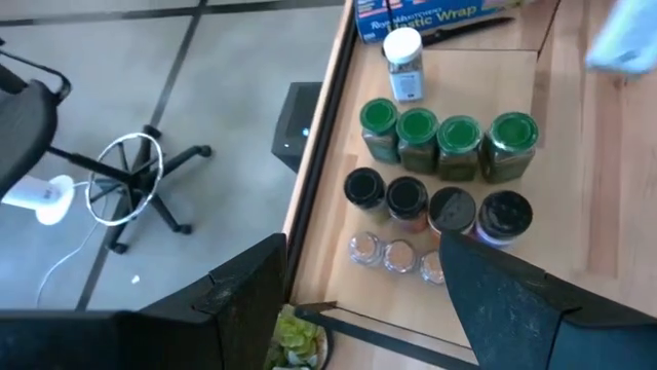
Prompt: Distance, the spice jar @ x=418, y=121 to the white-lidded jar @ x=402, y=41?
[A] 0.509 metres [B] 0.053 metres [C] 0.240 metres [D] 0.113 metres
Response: [D] 0.113 metres

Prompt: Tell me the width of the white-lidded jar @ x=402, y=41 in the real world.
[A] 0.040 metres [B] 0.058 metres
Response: [A] 0.040 metres

